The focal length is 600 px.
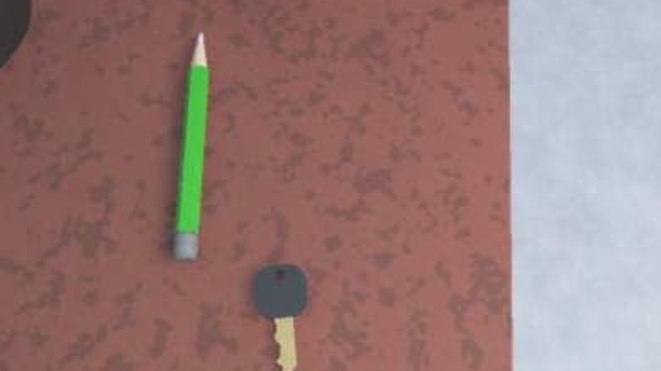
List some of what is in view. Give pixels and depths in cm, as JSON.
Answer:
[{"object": "key", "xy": [282, 305], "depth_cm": 25.1}, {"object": "pencil", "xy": [192, 160], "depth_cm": 26.5}]

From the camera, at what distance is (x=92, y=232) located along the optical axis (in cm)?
26.0

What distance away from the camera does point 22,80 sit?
28.4 cm

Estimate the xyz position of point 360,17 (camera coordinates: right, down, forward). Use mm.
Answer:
(16, -89, 310)

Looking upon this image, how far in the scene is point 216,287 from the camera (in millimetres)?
255

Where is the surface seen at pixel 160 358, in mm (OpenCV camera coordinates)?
(-68, 69, 244)

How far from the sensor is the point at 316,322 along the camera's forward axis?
9.96 inches

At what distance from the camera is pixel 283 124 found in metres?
0.285

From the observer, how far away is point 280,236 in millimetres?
265

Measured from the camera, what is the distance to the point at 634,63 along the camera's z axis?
118.8 centimetres

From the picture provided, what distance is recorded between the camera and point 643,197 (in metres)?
1.082
